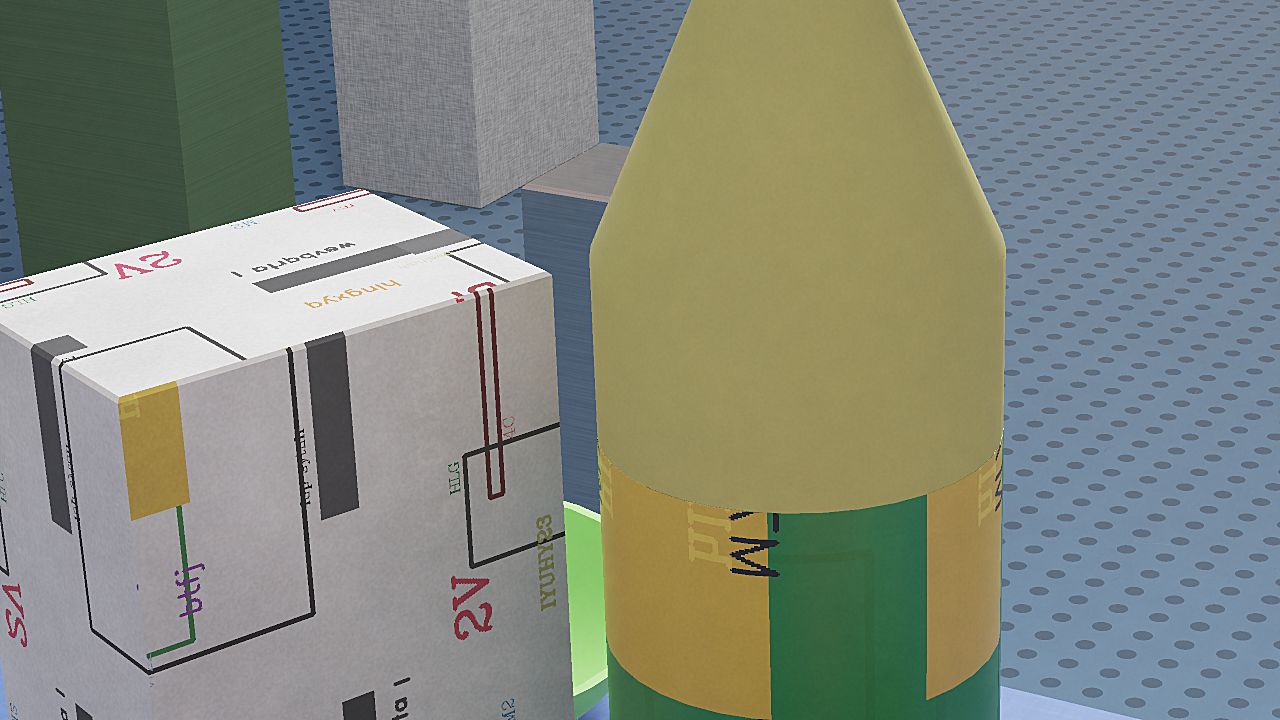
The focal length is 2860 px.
If you stretched a string from the point at x=595, y=682 straight to the point at x=494, y=225, how long would it be? A rough figure will do.

2.8 meters

Please give distance of the point at x=1123, y=164 from the point at x=132, y=54. A rough figure will do.

1.3 meters

Tell me the distance from the camera to the point at x=161, y=124. A rough figure will do.

2.8 meters

